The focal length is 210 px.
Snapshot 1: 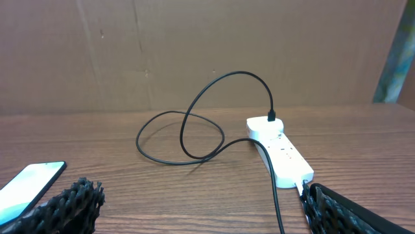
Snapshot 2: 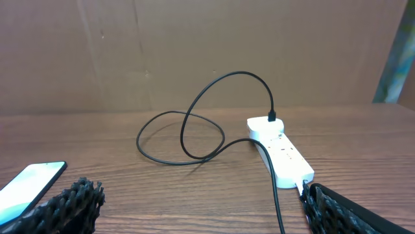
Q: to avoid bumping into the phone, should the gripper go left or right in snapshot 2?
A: Right.
